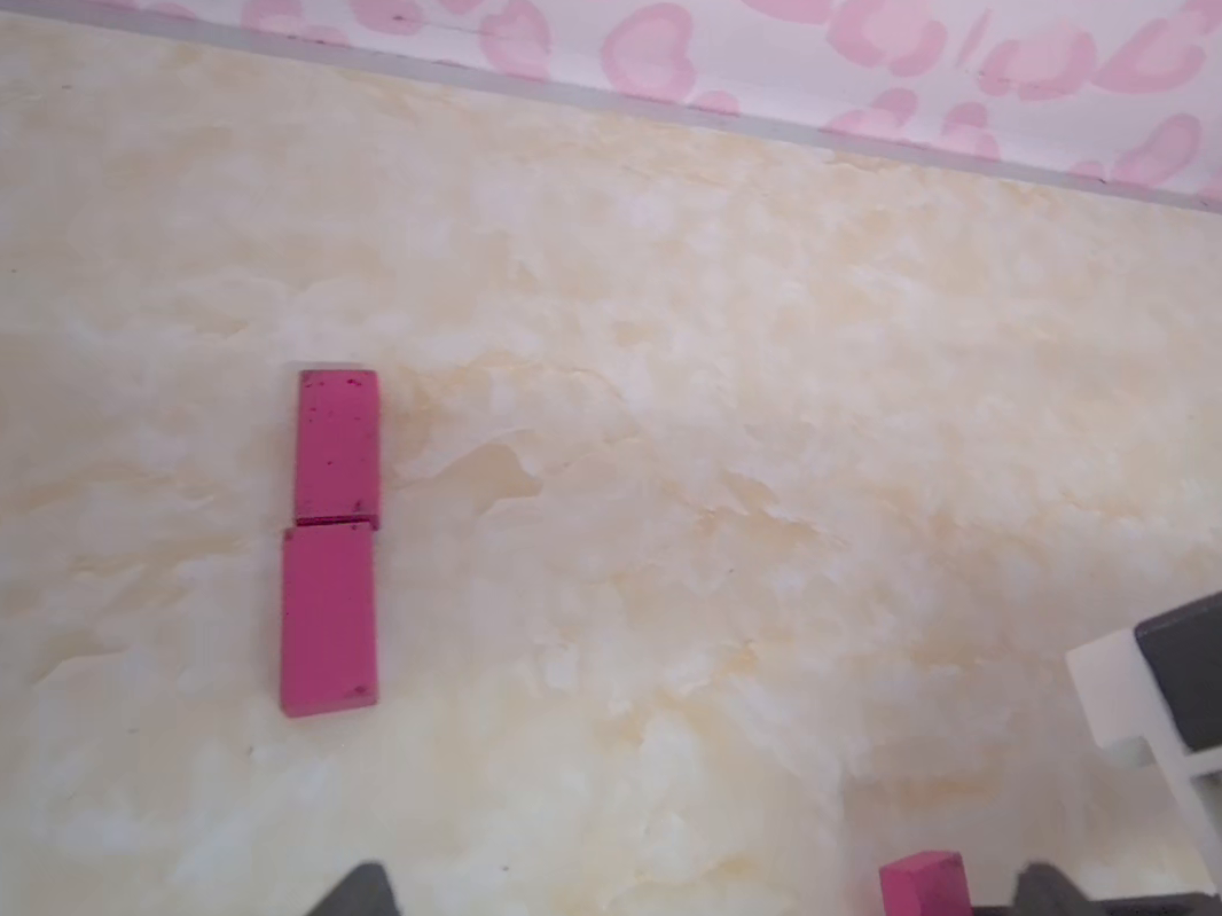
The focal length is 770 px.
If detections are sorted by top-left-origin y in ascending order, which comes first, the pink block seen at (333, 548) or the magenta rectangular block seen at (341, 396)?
the magenta rectangular block
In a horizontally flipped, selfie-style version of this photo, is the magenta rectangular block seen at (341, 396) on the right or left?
right
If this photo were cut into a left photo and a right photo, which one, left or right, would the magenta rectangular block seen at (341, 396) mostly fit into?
left
